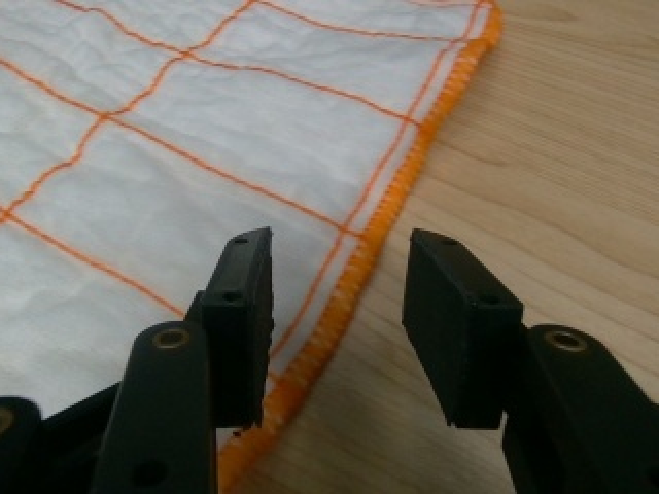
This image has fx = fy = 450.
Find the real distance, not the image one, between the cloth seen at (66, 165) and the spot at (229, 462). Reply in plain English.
Around 10 centimeters, point to point.

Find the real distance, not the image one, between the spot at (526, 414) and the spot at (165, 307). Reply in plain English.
Around 9 centimeters, point to point.

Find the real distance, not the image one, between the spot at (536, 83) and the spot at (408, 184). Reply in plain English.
Around 7 centimeters, point to point.

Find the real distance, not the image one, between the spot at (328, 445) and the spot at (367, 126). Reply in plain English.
Around 10 centimeters, point to point.

